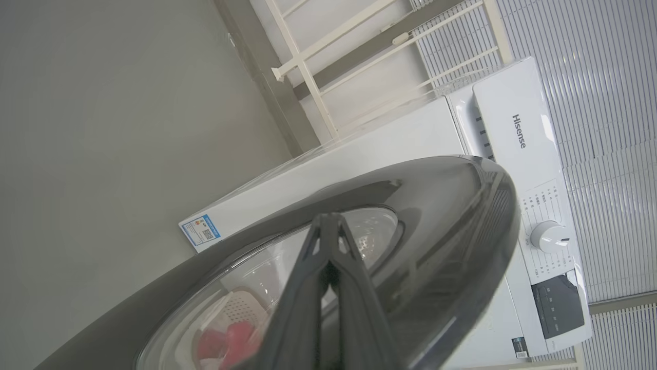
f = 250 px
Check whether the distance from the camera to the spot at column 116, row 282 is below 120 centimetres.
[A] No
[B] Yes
B

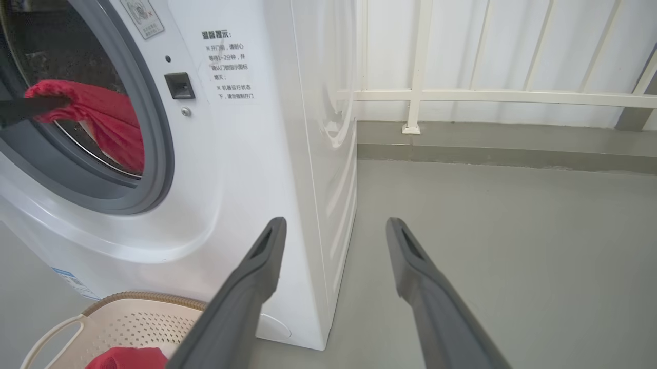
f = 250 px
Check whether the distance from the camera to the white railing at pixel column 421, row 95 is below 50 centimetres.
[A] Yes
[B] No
B

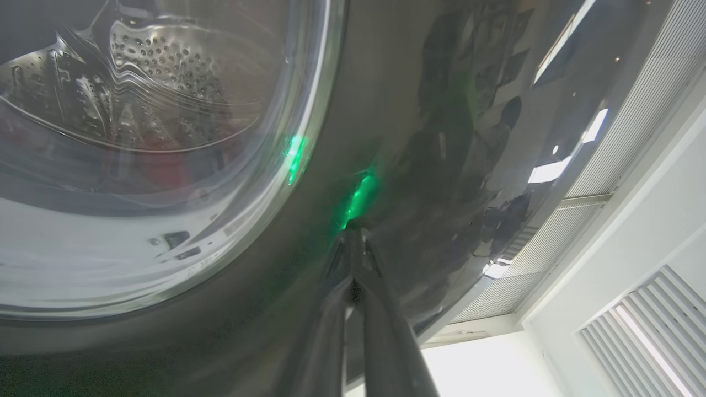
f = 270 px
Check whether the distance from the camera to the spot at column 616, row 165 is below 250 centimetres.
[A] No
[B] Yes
B

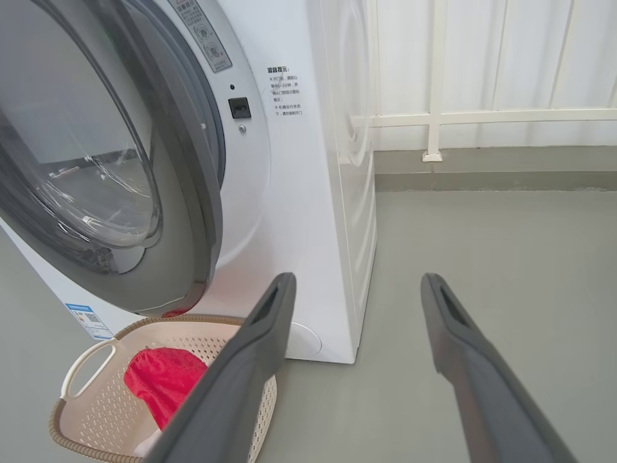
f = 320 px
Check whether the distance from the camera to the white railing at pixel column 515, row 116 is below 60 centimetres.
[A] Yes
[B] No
B

